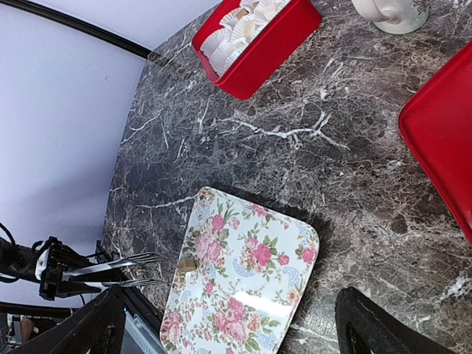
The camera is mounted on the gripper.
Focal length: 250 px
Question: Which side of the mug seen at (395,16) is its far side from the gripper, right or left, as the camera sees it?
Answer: Right

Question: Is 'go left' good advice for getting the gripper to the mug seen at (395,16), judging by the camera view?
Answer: No

